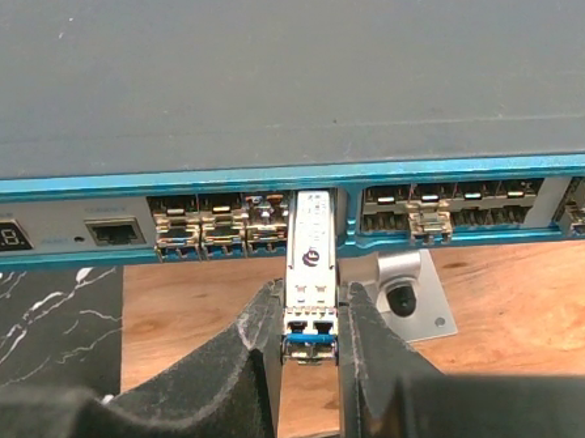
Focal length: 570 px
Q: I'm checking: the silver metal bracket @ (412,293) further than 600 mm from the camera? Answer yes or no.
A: no
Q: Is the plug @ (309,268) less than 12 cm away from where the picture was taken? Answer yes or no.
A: no
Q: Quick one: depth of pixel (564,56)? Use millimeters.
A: about 195 mm
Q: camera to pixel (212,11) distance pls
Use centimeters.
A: about 21.8 cm
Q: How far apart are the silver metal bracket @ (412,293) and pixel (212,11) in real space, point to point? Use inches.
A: about 11.3 in
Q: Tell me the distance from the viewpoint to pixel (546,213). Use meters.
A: about 0.188 m
